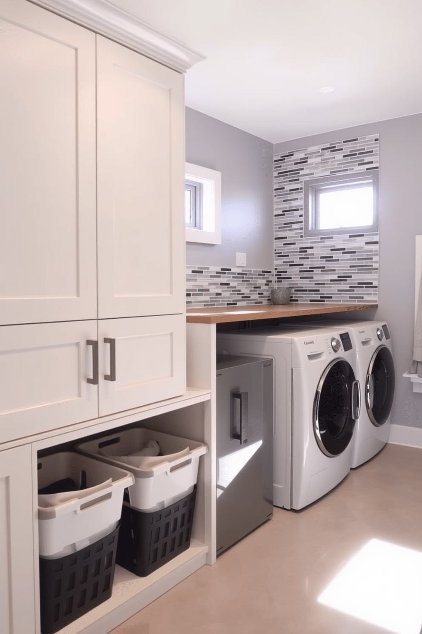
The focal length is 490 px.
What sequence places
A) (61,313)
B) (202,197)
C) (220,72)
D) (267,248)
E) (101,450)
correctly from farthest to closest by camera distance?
(267,248), (202,197), (220,72), (101,450), (61,313)

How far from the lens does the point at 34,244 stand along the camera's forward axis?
1346mm

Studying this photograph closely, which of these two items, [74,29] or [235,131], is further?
[235,131]

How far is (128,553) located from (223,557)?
1.41 feet

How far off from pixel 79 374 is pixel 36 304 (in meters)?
0.26

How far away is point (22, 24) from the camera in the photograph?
1299 millimetres

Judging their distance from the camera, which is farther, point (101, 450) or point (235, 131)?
point (235, 131)

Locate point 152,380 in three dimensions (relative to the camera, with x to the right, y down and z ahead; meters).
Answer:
(-0.21, 0.23, 1.75)

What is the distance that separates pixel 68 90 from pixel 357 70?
5.83ft

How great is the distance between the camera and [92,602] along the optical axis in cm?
156

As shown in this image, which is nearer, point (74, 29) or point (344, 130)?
point (74, 29)

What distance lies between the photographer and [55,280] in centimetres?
140

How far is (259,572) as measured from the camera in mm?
1890

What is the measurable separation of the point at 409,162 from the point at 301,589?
2.72 m

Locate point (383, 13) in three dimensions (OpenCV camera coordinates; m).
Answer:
(0.72, -1.27, 2.04)

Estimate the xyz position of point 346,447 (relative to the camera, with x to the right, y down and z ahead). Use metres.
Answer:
(0.75, 0.72, 2.70)

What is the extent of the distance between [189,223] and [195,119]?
2.15ft

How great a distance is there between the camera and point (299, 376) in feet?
7.57

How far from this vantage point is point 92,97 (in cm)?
148

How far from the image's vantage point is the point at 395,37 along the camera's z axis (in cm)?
224

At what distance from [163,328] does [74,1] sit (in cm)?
103

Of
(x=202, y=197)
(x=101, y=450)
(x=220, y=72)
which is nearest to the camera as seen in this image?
(x=101, y=450)

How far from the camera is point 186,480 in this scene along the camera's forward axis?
1.86 m
